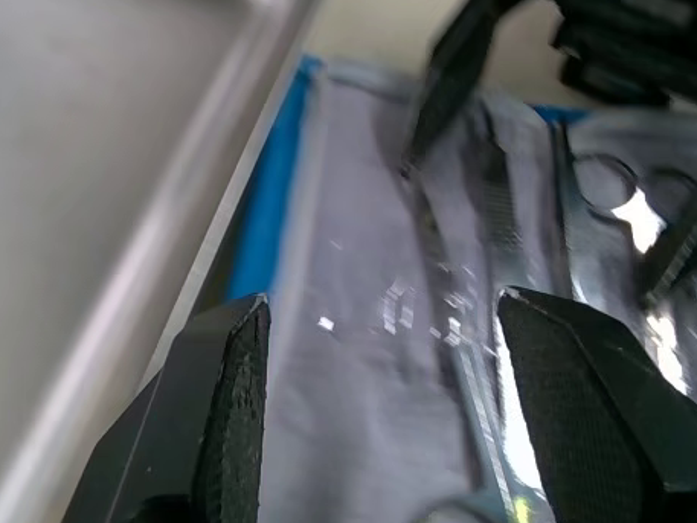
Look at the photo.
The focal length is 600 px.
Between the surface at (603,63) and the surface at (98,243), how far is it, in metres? 0.169 m
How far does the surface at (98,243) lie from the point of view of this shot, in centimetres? 17.0 cm
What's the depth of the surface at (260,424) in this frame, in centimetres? 9.0 cm
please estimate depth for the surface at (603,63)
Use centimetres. 19.8 cm
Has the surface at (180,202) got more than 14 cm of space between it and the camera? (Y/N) Y
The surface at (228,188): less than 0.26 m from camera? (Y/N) Y
